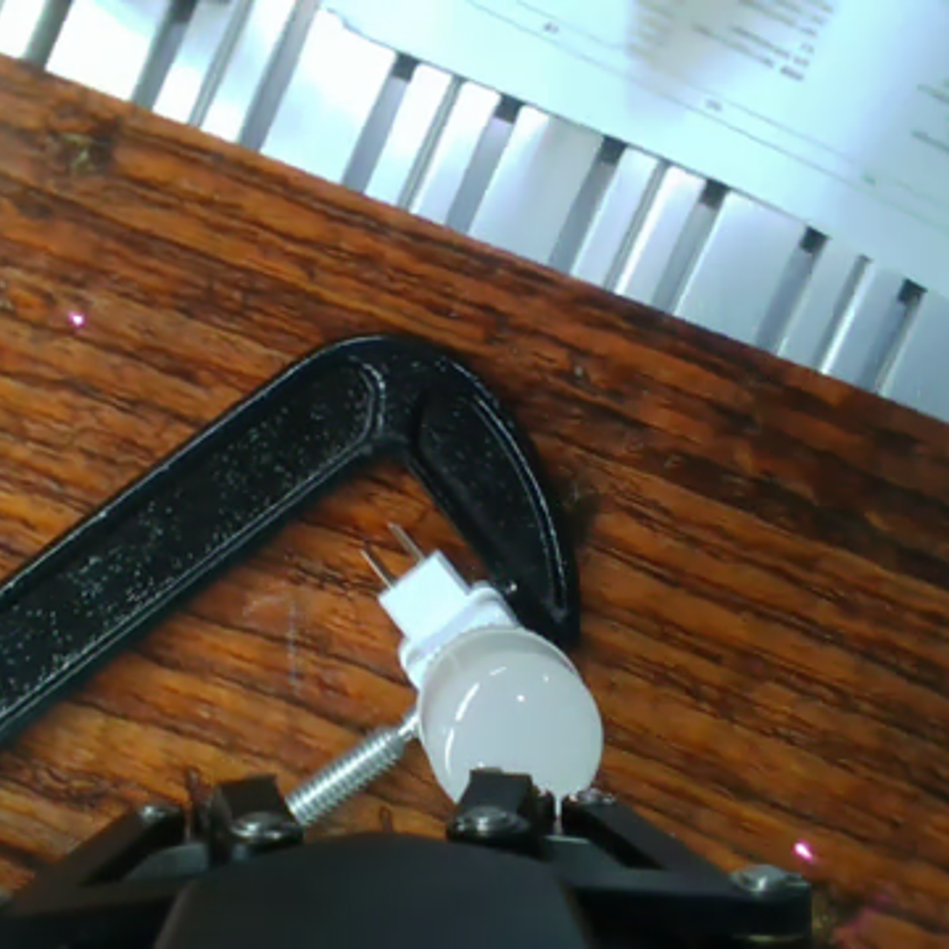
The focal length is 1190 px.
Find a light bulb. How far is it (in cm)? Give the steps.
Position in the image: (510, 715)
Edge pixels: (420, 715), (597, 711)
Span in the image = √((597 − 420)² + (715 − 711)²) = 177 px
True span ≈ 4.9 cm
Depth = focal length × true span ÷ span in the image = 1190 × 4.9 ÷ 177 = 32.9 cm
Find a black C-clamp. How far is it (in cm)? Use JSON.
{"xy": [375, 399], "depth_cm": 41.0}
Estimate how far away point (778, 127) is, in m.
0.421
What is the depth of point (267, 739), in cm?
42.7
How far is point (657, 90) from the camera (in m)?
0.419
